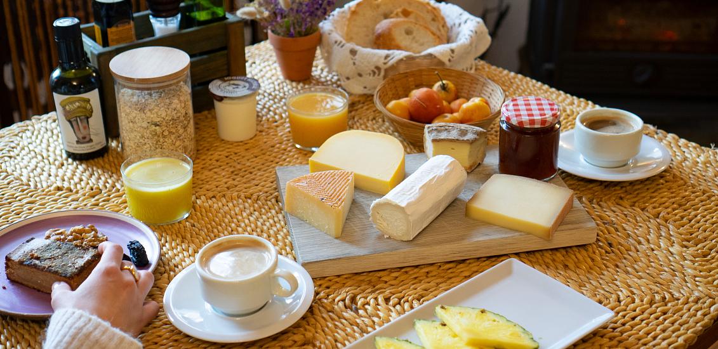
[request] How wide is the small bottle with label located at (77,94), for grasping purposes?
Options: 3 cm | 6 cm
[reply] 6 cm
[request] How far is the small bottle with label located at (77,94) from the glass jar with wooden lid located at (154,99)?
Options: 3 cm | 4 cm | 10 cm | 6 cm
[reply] 10 cm
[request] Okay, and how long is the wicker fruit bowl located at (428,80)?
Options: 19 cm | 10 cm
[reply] 19 cm
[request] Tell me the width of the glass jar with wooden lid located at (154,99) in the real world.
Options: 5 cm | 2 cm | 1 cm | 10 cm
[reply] 10 cm
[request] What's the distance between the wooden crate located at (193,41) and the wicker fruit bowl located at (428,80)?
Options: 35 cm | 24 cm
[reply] 35 cm
